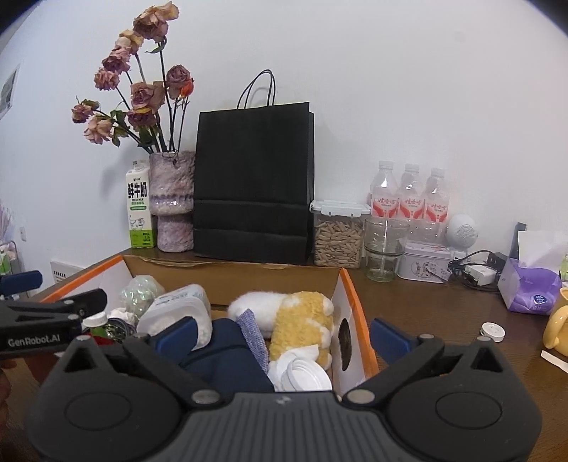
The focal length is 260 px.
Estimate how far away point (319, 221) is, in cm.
51.4
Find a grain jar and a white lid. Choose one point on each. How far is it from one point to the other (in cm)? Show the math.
Grain jar: at (338, 222), depth: about 50.6 cm
White lid: at (326, 207), depth: about 49.6 cm
Difference in the image plane: about 3.6 cm
Depth difference = 50.6 - 49.6 = 1.0 cm
Distance = sqrt(difference in the image plane^2 + depth difference^2) = sqrt(3.6^2 + 1.0^2) = 3.7 cm
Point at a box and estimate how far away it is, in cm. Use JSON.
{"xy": [141, 222], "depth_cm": 62.2}
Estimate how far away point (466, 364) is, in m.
0.063
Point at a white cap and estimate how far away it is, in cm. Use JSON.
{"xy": [493, 331], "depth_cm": 27.6}
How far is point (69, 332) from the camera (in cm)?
11.0
